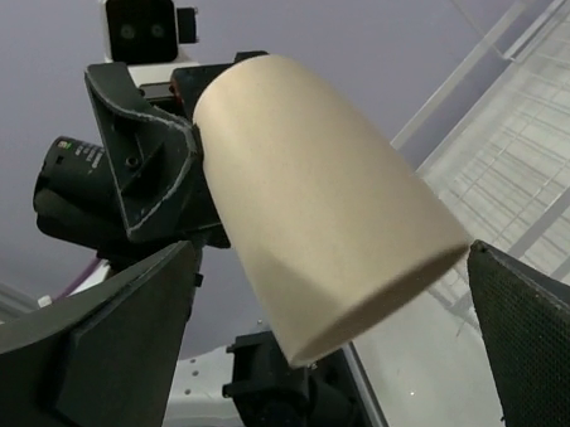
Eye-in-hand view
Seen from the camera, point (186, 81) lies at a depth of 29 centimeters.
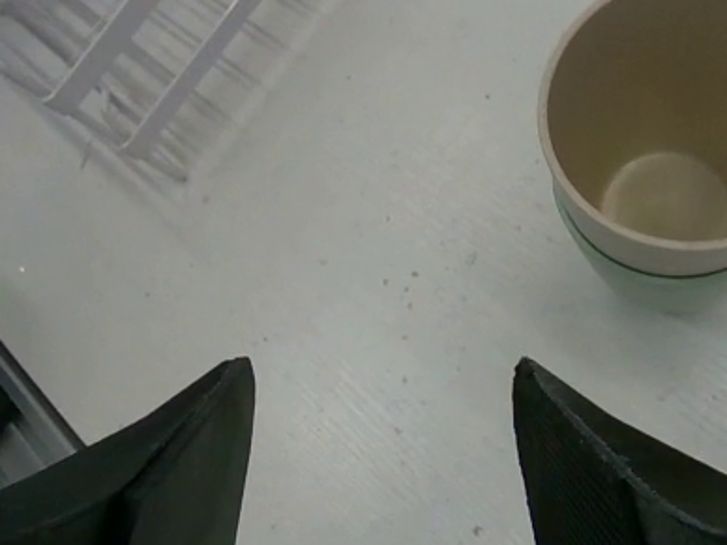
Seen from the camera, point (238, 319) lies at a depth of 39 centimeters.
